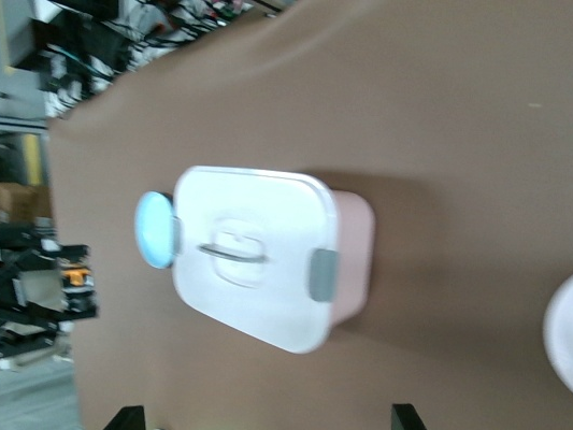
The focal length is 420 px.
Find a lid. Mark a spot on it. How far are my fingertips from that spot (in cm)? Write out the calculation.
Where the fingertips would meet: pixel (268, 411), depth ≈ 16.4 cm
Lid: pixel (154, 217), depth ≈ 101.5 cm
Forward = object depth - fingertip depth = 101.5 - 16.4 = 85.1 cm
Right of the fingertips ≈ -33.6 cm
Down from the fingertips ≈ -16.3 cm
Distance = √(forward² + right² + down²) = √(85.1² + (-33.6)² + (-16.3)²) = 92.9 cm
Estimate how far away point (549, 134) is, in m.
0.466
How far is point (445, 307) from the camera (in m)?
0.571
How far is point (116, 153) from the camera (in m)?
1.132
